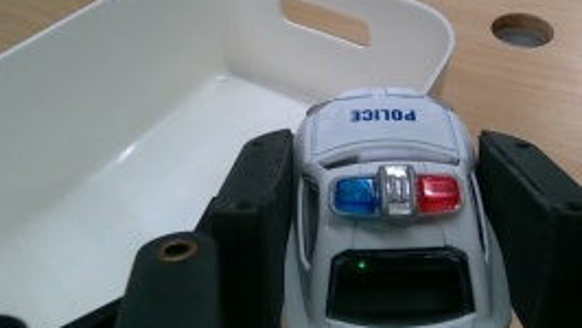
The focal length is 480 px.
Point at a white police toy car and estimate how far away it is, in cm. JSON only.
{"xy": [394, 278], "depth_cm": 8.3}
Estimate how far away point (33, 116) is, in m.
0.27
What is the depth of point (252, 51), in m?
0.35
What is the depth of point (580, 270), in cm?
7.4
